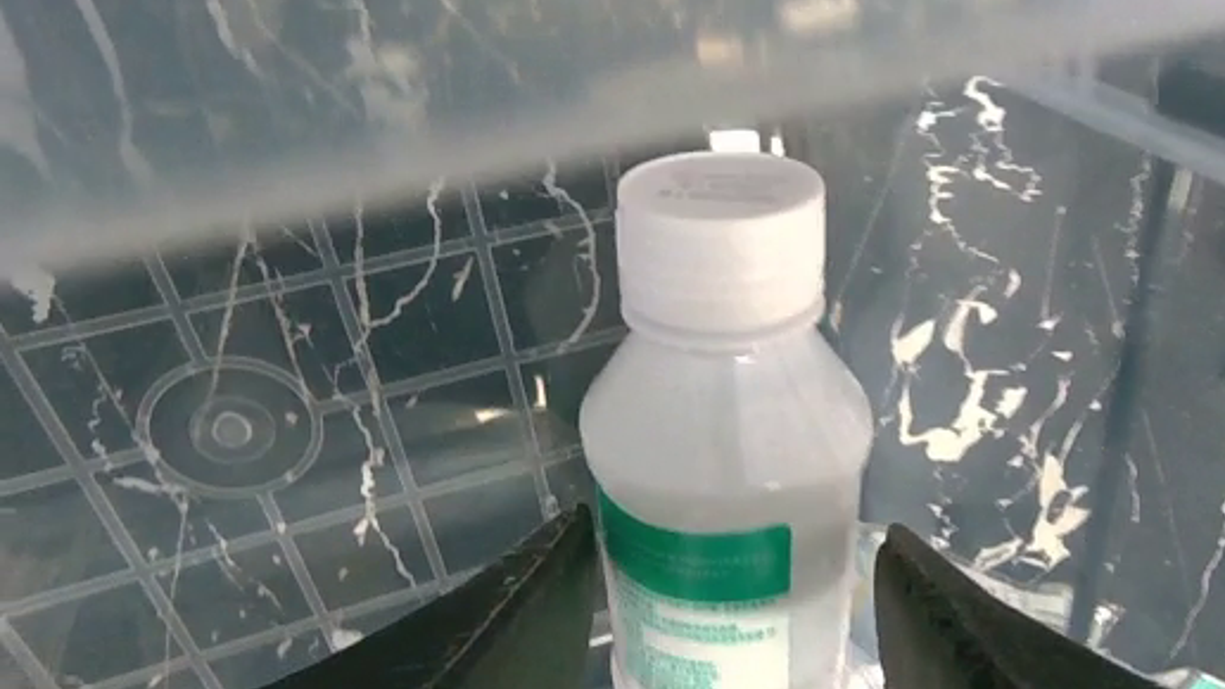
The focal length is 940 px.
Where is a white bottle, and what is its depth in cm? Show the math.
Pixel: (713, 481)
Edges: (592, 471), (872, 433)
Size in pixels = √((872 − 592)² + (471 − 433)²) = 283 px
Actual size ≈ 4.2 cm
Depth = focal length × actual size ÷ size in pixels = 940 × 4.2 ÷ 283 = 14.0 cm
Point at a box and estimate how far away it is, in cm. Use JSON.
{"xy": [357, 77], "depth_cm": 12.6}
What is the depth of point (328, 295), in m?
0.141
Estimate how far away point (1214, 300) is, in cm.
21.5
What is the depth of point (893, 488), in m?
0.209
